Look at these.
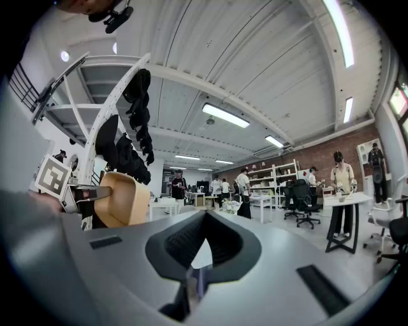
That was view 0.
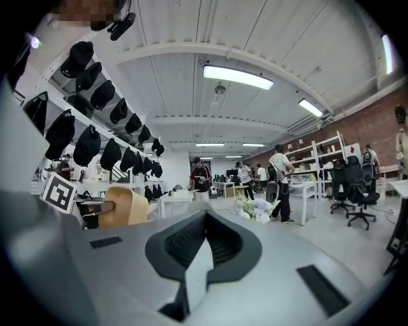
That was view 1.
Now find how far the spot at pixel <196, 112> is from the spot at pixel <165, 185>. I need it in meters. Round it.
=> About 4.4 meters.
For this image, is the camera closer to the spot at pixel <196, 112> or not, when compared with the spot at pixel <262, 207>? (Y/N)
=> N.
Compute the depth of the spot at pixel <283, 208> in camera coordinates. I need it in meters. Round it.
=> Depth: 1.6 meters.
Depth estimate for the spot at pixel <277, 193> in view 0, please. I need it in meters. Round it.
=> The depth is 3.5 meters.
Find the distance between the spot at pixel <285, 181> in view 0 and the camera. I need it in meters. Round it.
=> Estimated at 3.4 meters.
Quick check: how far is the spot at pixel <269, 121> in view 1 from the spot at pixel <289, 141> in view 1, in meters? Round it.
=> Looks like 1.8 meters.
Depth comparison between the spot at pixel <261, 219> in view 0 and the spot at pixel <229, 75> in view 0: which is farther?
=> The spot at pixel <261, 219> in view 0 is more distant.
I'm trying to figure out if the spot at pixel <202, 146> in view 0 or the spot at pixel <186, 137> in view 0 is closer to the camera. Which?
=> The spot at pixel <186, 137> in view 0 is closer.
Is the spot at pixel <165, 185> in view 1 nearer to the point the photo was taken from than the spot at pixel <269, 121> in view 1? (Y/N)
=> N.
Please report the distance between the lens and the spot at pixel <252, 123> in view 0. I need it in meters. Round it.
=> 2.6 meters, roughly.
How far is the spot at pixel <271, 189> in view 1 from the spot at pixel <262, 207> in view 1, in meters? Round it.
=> ~1.9 meters
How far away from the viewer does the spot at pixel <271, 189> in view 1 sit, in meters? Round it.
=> 1.8 meters from the camera.
